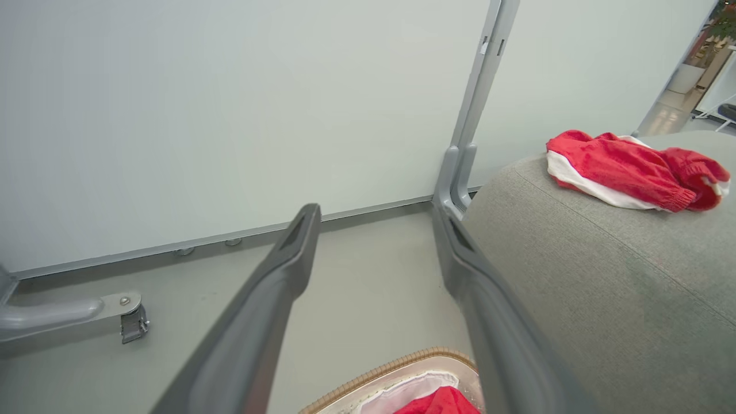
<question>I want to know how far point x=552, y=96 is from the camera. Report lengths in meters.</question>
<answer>Depth: 0.795 meters.</answer>
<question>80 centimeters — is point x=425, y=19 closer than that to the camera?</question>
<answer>yes</answer>
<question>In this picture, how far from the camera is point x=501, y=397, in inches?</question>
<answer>Close to 2.4 inches.</answer>
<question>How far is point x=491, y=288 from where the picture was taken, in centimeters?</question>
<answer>7.8 centimeters from the camera.</answer>
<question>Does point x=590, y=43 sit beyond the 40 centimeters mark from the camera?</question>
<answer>yes</answer>
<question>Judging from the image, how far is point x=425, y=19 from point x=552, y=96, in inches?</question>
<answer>About 19.7 inches.</answer>
